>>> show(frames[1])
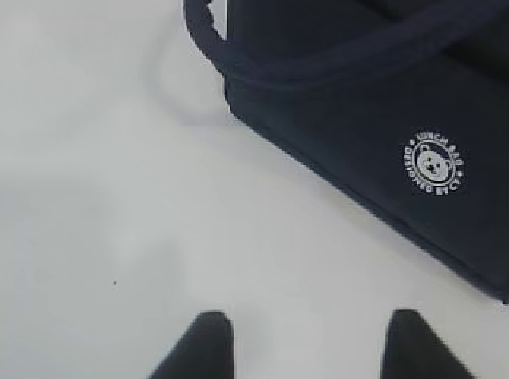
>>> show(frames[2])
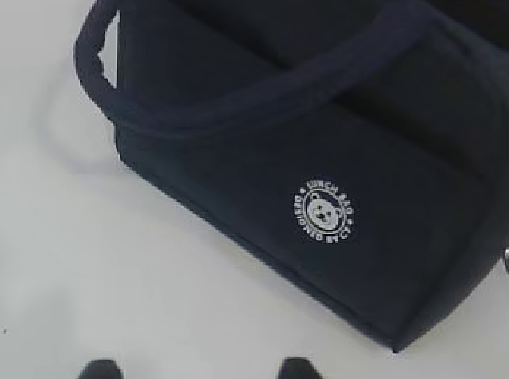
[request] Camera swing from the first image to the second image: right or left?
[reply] right
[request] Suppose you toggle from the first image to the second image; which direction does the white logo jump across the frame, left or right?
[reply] left
